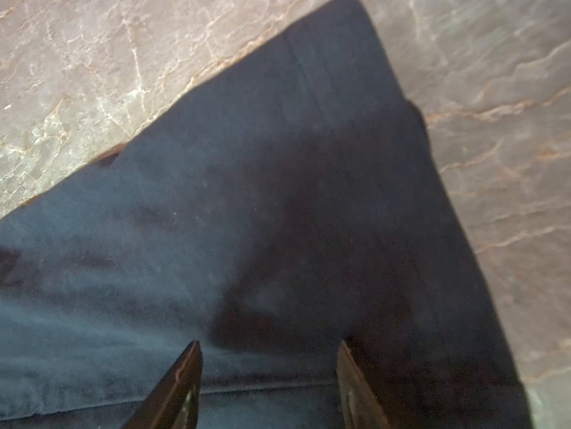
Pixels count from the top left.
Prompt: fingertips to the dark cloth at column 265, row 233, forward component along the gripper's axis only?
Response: about 3 centimeters

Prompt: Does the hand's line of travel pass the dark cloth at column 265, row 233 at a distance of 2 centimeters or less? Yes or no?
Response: no

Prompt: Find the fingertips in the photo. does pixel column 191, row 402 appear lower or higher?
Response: lower

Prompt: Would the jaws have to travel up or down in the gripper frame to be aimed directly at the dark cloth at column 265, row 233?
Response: up

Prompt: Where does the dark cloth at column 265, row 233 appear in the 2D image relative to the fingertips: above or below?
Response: above

